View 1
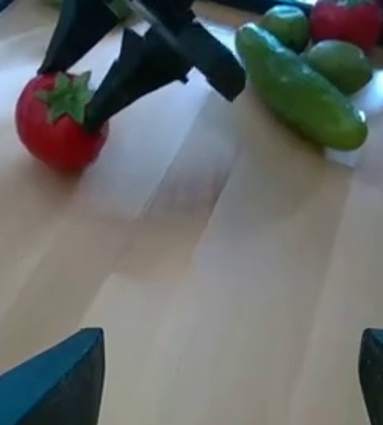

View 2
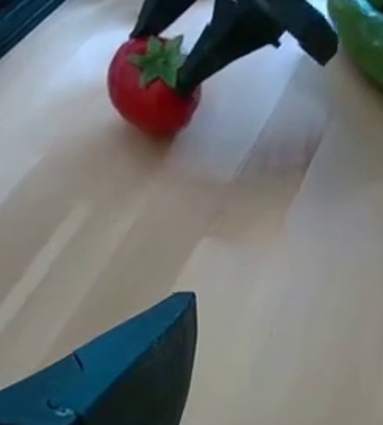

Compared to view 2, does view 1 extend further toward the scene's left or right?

right

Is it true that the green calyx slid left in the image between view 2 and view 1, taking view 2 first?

yes

